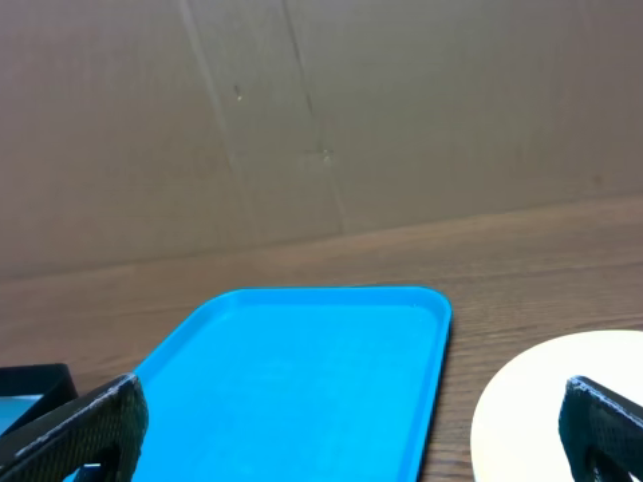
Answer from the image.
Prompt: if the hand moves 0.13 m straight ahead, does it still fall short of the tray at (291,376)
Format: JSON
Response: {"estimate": true}

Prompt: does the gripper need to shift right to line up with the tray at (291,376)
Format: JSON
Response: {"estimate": false}

